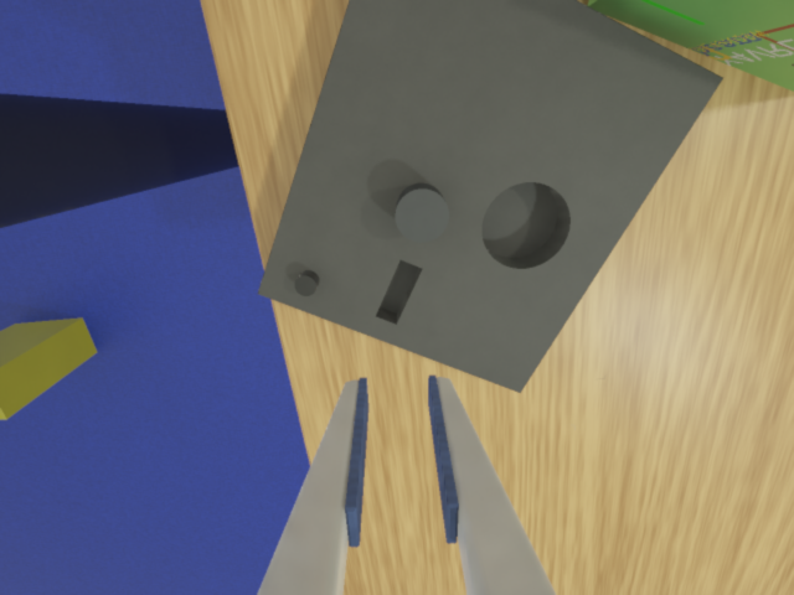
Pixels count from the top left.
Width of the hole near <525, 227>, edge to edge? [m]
approx. 0.039 m
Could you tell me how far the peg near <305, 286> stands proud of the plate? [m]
approx. 0.008 m
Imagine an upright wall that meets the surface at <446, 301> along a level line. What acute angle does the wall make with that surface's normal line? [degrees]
approx. 0°
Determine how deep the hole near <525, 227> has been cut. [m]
approx. 0.018 m
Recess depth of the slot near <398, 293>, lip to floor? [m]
approx. 0.013 m
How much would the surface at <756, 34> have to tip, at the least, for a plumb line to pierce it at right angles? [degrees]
approx. 90°
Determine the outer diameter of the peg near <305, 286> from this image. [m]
approx. 0.010 m
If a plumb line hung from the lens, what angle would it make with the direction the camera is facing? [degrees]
approx. 23°
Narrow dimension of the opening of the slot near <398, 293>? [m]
approx. 0.011 m
